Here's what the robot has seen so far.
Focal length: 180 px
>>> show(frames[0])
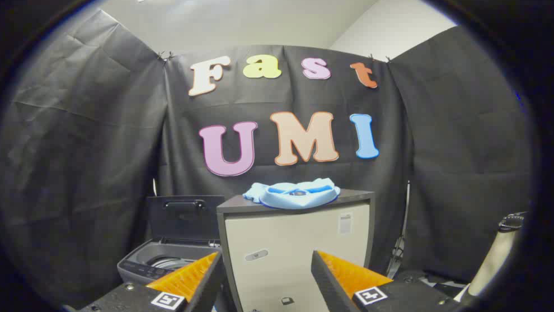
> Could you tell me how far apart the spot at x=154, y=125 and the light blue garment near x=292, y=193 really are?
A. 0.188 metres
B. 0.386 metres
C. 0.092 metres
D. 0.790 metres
D
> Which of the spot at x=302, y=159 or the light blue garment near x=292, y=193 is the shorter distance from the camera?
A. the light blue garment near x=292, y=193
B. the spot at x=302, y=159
A
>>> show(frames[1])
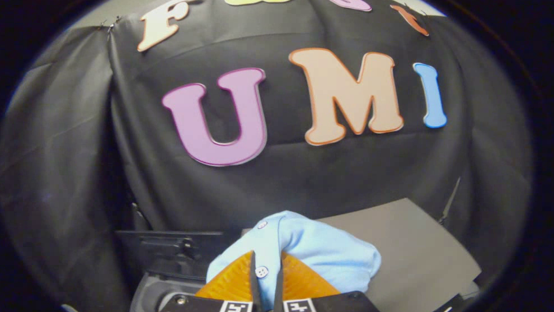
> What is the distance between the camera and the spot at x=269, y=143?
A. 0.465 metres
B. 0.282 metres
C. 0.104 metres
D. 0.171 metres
A
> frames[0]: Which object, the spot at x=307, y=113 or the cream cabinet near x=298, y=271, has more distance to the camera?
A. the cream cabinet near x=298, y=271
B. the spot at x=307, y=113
B
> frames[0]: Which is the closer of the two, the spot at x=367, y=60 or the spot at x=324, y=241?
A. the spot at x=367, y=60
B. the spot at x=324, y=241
B
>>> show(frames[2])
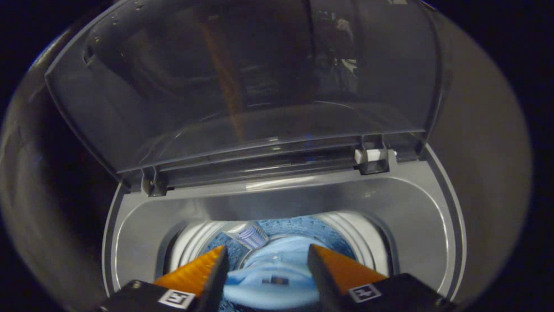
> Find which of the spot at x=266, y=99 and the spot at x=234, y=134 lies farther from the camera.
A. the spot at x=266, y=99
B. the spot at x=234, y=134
B
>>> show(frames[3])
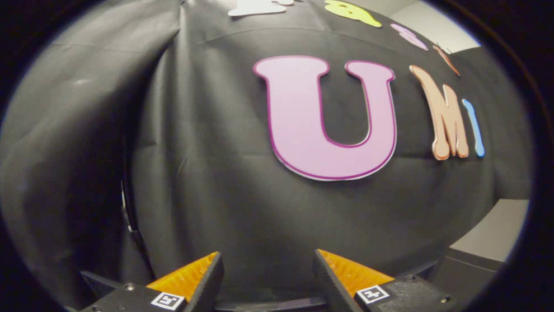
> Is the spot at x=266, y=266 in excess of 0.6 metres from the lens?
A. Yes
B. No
B
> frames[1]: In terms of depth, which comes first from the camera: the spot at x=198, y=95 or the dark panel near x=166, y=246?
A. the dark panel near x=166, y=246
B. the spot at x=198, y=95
A
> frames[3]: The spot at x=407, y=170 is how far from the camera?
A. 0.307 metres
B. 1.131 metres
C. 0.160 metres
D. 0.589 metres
A
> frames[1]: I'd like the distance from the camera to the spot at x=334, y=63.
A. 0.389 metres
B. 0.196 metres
A
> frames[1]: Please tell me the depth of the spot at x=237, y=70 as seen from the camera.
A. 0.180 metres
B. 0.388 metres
B
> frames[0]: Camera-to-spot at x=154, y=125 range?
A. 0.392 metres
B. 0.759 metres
B
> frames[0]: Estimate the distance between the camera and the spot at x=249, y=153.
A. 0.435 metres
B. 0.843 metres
B
